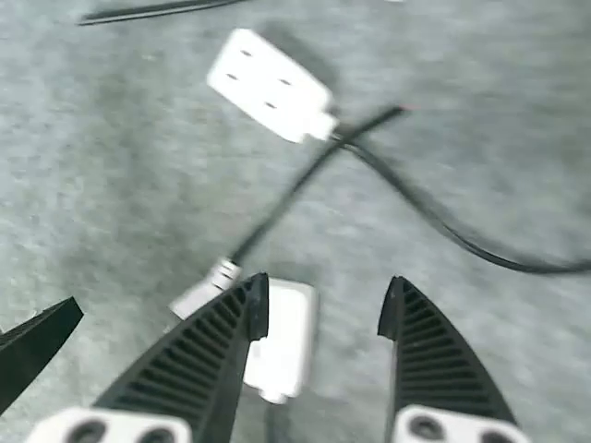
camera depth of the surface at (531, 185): 176 millimetres
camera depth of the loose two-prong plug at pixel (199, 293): 225 millimetres
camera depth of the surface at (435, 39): 182 millimetres
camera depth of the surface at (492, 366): 187 millimetres
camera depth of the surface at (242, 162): 212 millimetres
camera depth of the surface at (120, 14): 225 millimetres
